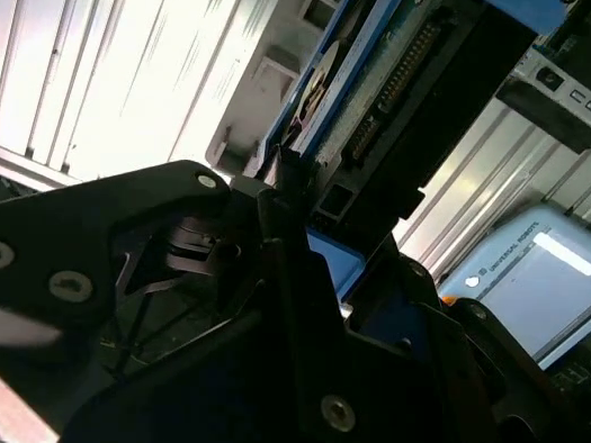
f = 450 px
Ranking the surface at (107,84) and the surface at (436,48) by distance from the camera, which comes out farther? Answer in a sentence. -> Of the surface at (107,84) and the surface at (436,48), the more distant from the viewpoint is the surface at (107,84).
I'm wondering how far the surface at (436,48) is from the surface at (155,32). Answer in a sentence. -> Taking depth into account, the surface at (155,32) and the surface at (436,48) are 40.1 centimeters apart.
In this photo, does the surface at (406,154) lie less than 5.2 centimeters from the point the shot was taken from? -> No
How much distance lies between the surface at (406,154) and the surface at (476,8), point to point? Answer in a sentence. -> The distance separating the surface at (406,154) and the surface at (476,8) is roughly 3.6 centimeters.
Is the surface at (213,182) located more distant from the camera compared to the surface at (155,32)? -> No
distance camera the surface at (476,8)
Answer in a sentence. -> The surface at (476,8) has a depth from the camera of 9.9 centimeters.
